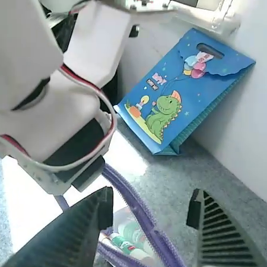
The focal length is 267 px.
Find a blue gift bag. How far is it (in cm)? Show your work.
Pixel: (184, 89)
Endpoints: (139, 138), (221, 43)
Size in the image = √((221 − 139)² + (138 − 43)²) = 125 px
True size ≈ 24.6 cm
Depth = focal length × true size ÷ size in the image = 267 × 24.6 ÷ 125 = 52.5 cm
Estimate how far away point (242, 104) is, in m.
0.514
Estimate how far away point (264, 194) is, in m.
0.514
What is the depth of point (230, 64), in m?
0.491
